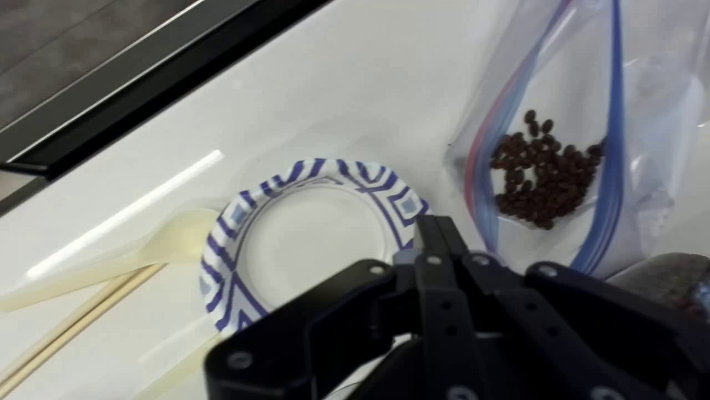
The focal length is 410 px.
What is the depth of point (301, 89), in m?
0.244
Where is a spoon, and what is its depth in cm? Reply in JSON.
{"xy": [176, 243], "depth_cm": 24.8}
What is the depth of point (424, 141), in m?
0.276
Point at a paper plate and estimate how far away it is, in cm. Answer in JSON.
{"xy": [324, 217], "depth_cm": 27.6}
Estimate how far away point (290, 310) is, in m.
0.101
